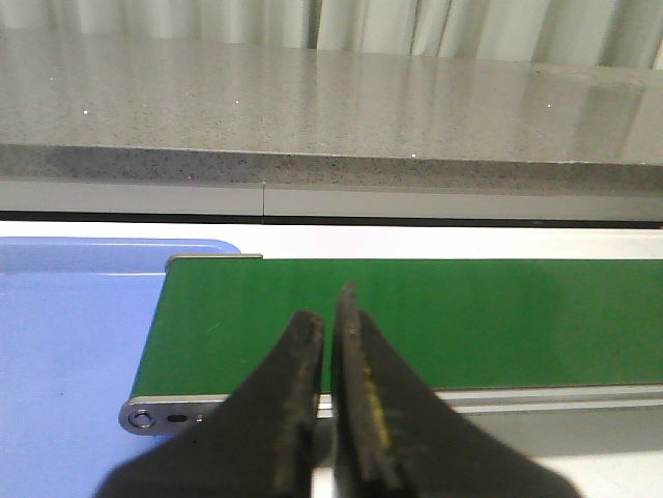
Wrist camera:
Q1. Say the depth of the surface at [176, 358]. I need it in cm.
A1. 33 cm.

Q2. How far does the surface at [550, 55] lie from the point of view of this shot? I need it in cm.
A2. 121 cm.

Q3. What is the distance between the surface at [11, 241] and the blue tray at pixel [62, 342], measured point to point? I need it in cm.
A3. 14 cm.

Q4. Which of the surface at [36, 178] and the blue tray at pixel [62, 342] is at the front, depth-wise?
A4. The blue tray at pixel [62, 342].

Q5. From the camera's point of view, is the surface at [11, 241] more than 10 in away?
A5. Yes.

